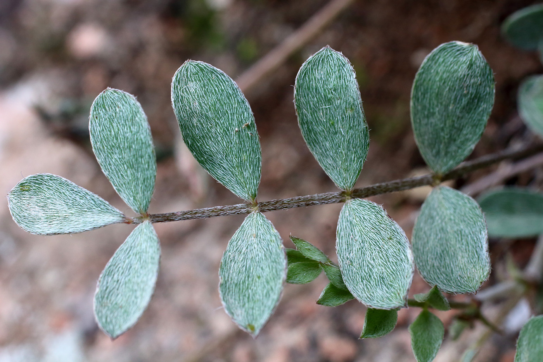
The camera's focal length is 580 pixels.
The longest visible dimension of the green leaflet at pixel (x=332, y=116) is 11 millimetres.
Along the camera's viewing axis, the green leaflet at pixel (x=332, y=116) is 45 millimetres out.
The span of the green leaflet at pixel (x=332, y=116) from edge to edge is 5 millimetres.
